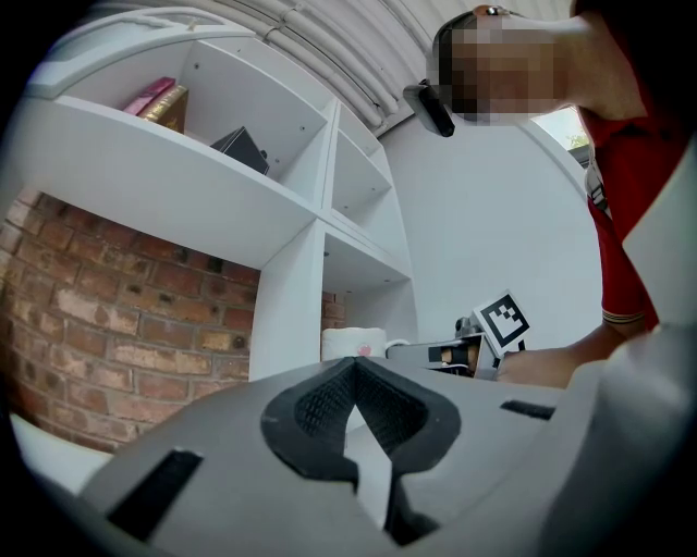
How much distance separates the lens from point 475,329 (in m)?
0.176

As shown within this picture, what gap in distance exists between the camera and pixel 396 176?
1002 mm

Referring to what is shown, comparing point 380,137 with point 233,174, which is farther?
point 380,137

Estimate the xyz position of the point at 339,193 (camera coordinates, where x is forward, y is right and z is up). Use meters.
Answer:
(0.540, -0.038, 0.296)

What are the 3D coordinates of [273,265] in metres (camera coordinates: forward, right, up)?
(0.283, -0.139, 0.020)

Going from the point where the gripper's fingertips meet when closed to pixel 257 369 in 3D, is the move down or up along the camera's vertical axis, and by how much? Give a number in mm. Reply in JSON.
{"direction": "down", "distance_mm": 109}

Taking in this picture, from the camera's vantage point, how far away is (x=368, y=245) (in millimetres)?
279

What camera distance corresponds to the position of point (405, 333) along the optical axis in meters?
0.359

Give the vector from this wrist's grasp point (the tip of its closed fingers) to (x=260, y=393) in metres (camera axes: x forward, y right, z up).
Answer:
(-0.052, -0.047, 0.002)

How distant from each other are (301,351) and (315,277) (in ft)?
0.265

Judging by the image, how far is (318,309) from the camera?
6.69 inches

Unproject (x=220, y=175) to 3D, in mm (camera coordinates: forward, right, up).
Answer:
(131, -137, 108)

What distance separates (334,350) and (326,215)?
188 mm

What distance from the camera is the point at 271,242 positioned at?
257mm

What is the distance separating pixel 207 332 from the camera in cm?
29.2

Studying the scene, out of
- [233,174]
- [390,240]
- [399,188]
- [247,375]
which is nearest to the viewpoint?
[233,174]

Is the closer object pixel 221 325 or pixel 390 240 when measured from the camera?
pixel 221 325

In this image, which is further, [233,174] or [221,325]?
[221,325]

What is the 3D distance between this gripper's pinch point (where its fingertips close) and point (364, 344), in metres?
0.111

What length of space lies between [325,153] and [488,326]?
370 mm

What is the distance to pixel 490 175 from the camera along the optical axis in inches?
23.17

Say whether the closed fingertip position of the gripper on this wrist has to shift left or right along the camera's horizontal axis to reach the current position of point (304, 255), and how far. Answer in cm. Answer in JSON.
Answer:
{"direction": "left", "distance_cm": 6.6}

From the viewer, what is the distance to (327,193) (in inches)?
9.18

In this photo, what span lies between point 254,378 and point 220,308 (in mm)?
189

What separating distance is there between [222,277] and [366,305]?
0.385 m

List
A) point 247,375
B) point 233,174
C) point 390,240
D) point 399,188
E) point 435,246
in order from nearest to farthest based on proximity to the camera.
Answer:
point 233,174, point 247,375, point 390,240, point 435,246, point 399,188

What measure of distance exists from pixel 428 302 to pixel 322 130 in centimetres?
72.0
